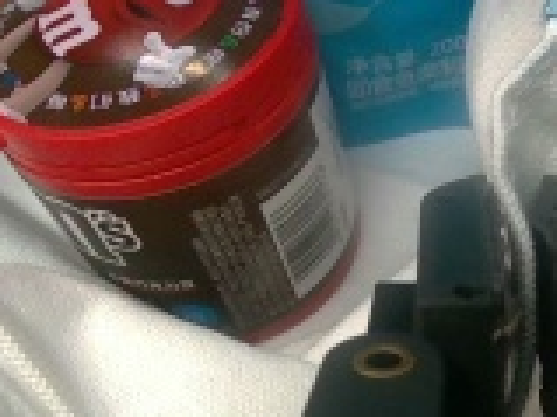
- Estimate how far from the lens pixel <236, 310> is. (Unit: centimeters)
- 16.9cm
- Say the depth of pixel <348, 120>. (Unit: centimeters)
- 20.6cm
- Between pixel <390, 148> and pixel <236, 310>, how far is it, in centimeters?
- 7.1cm
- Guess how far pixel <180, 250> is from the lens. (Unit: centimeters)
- 15.3cm
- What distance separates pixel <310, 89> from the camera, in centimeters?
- 14.7cm
